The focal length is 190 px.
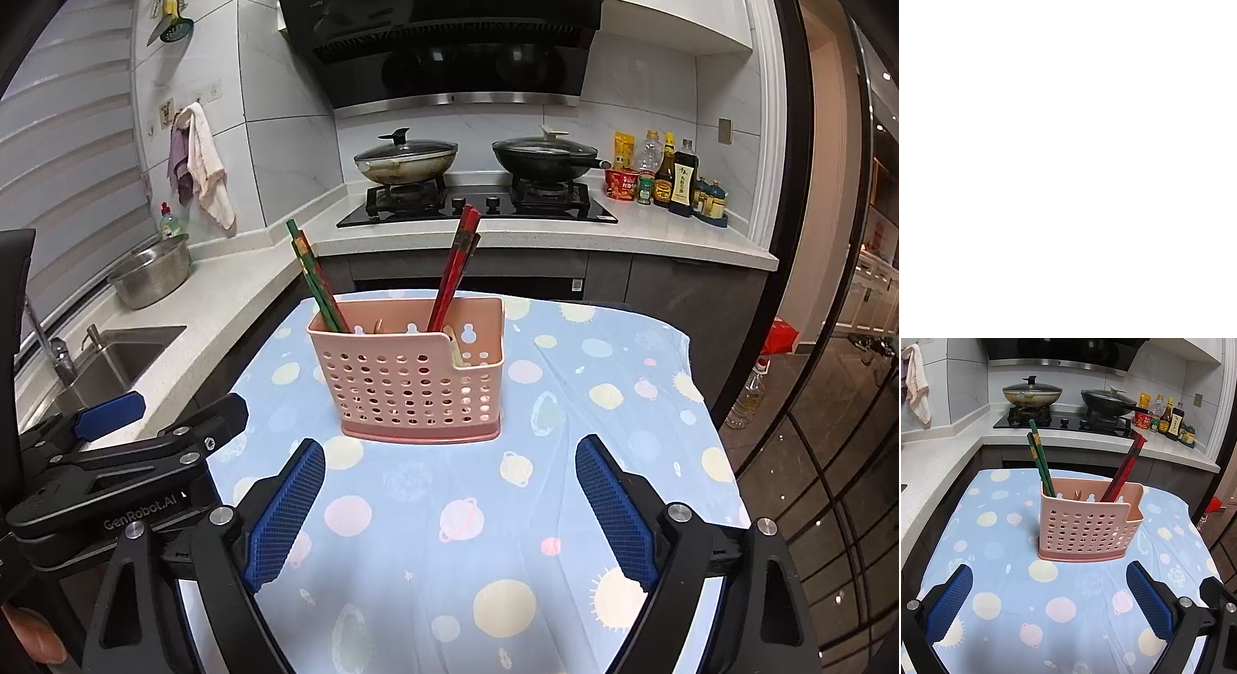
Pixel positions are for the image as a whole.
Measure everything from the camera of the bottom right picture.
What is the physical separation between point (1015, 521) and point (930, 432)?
634 mm

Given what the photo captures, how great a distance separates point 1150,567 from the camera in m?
0.365

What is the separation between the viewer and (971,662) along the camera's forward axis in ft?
0.571

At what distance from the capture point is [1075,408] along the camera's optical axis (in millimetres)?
1172

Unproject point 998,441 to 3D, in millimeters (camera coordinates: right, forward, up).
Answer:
(-284, 708, 266)

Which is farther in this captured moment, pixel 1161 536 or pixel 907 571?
pixel 1161 536

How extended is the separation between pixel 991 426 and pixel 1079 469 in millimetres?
469

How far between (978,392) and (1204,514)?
184.2 cm

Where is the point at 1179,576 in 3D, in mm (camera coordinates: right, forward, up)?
(254, 352, -155)

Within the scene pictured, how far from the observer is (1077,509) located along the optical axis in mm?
277

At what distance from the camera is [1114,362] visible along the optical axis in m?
0.915

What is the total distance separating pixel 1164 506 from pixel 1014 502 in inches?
17.89

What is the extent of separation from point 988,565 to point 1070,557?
15.5 centimetres

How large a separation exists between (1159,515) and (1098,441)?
404 millimetres

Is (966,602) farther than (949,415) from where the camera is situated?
No

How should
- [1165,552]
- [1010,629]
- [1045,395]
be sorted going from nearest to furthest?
[1010,629]
[1165,552]
[1045,395]

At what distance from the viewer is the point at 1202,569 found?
1.225 feet

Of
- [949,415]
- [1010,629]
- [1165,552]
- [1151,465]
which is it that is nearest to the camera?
[1010,629]

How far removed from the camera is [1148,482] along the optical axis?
926 mm

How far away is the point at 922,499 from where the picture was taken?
33.8 cm

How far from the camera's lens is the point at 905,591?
230 mm

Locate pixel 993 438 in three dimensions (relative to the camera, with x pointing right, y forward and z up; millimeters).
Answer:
(-305, 696, 279)

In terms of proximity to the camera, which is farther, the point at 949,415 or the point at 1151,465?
the point at 1151,465
